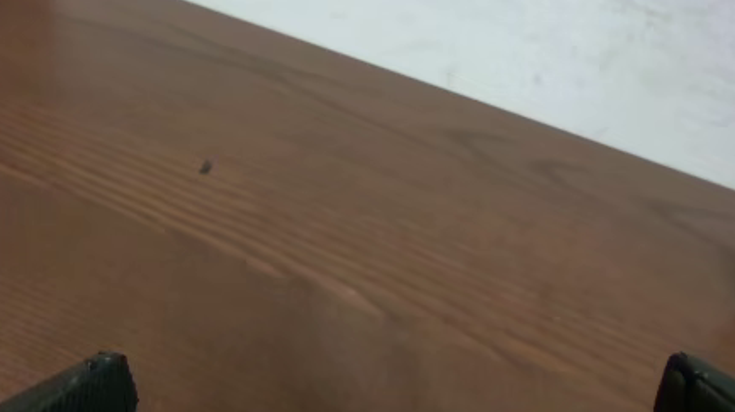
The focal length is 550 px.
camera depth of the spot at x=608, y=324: 36.3 centimetres
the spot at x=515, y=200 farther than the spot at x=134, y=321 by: 17.5 centimetres
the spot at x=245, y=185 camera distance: 39.5 centimetres
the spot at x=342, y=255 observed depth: 36.0 centimetres
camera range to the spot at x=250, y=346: 28.8 centimetres
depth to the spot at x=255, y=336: 29.4 centimetres
